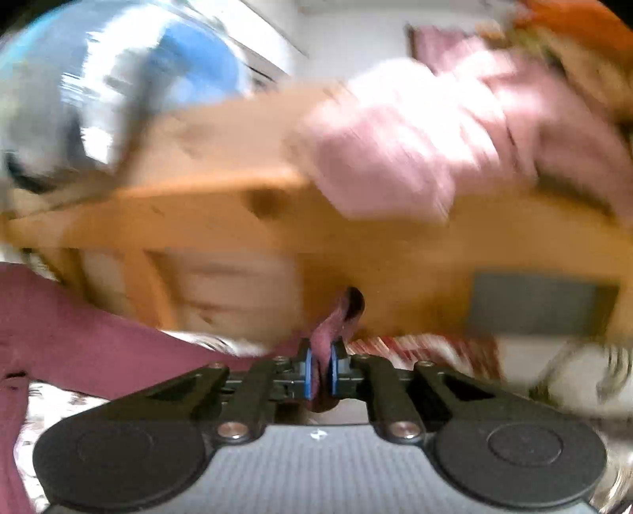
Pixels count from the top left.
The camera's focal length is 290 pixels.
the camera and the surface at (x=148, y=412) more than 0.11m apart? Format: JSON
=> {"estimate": false}
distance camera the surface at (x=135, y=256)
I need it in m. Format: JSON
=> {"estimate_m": 0.226}
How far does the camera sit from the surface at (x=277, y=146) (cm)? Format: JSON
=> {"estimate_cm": 19.8}
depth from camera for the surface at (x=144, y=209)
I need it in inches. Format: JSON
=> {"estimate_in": 7.9}
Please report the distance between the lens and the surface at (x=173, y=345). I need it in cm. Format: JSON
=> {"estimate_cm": 25.2}
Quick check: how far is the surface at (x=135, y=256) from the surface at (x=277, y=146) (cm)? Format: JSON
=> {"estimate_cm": 15.8}
